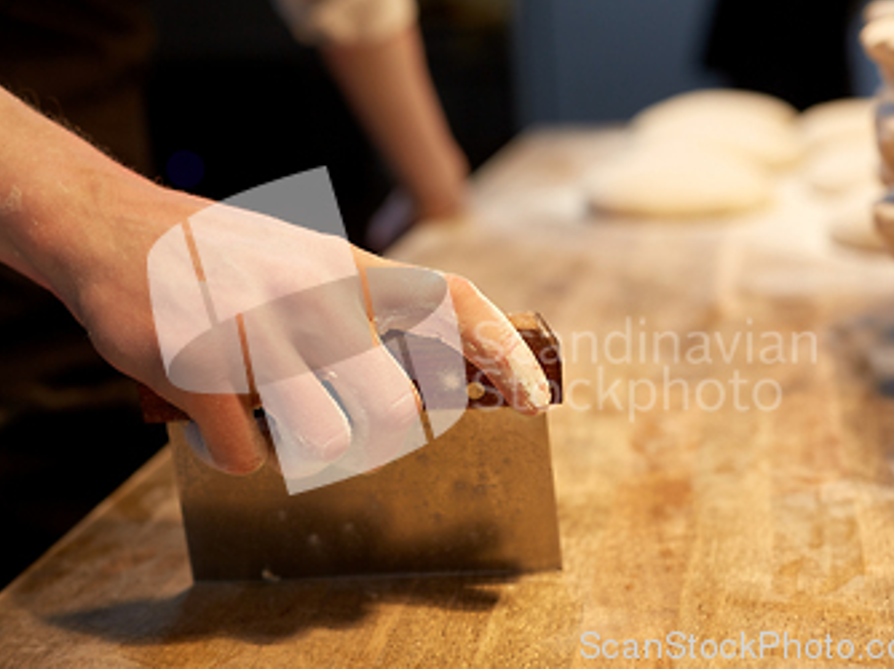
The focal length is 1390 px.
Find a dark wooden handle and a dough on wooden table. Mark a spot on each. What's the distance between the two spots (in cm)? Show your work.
Dark wooden handle: pixel (418, 346), depth ≈ 52.2 cm
Dough on wooden table: pixel (678, 183), depth ≈ 120.2 cm
Offset in the image plane ≈ 23.9 cm
Depth offset = 120.2 - 52.2 = 68.0 cm
Straight-line distance = sqrt(offset in the image plane^2 + depth offset^2) = sqrt(23.9^2 + 68.0^2) = 72.1 cm
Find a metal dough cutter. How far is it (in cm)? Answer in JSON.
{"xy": [394, 501], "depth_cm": 56.7}
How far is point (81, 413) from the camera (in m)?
0.878
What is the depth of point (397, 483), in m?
0.565
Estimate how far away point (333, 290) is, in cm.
49.5
